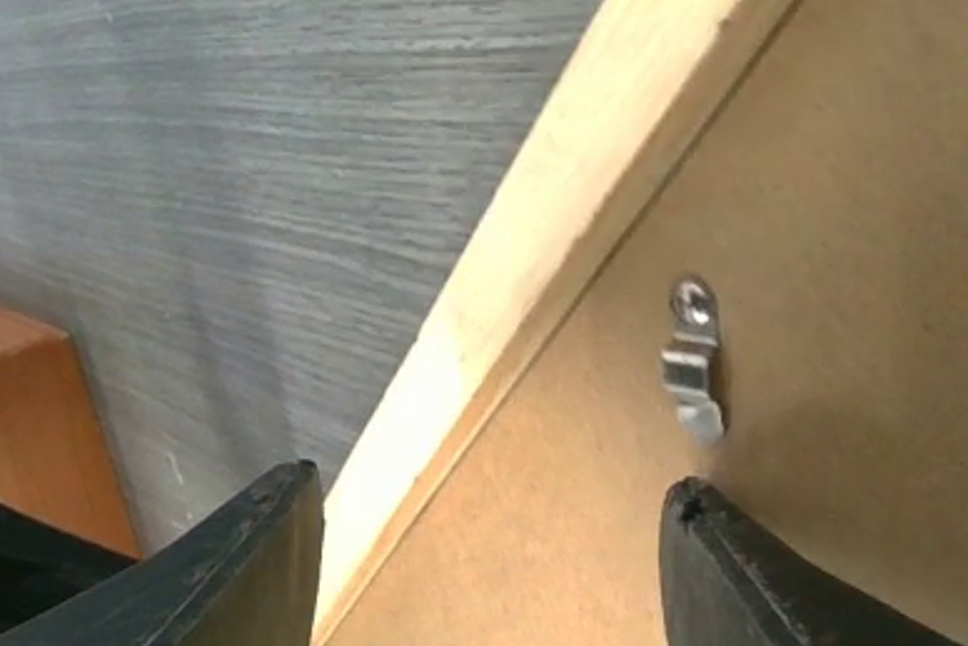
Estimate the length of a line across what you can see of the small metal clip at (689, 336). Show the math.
Physical span ~ 2.3 cm
Edges: (687, 277), (695, 437)
Span in pixels = sqrt((695 - 687)**2 + (437 - 277)**2) = 160 px
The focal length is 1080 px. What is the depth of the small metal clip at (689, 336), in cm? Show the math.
Depth = focal length * physical span / span in pixels = 1080 * 2.3 / 160 = 15.5 cm
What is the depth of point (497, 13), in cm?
16.5
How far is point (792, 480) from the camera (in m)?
0.142
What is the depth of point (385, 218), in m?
0.207
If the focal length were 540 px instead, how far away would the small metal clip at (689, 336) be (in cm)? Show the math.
Depth = focal length * physical span / span in pixels = 540 * 2.3 / 160 = 7.8 cm
